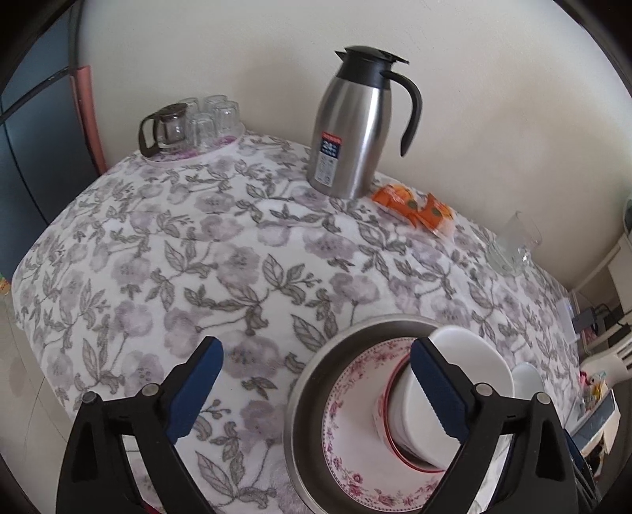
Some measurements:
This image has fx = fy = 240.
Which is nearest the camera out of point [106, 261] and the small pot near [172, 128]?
point [106, 261]
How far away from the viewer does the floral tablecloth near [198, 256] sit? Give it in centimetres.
31.3
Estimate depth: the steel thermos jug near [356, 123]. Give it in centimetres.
32.0
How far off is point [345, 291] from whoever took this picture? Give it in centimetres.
31.8
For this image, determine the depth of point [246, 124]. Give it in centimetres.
56.1
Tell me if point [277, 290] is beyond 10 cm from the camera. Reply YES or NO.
YES
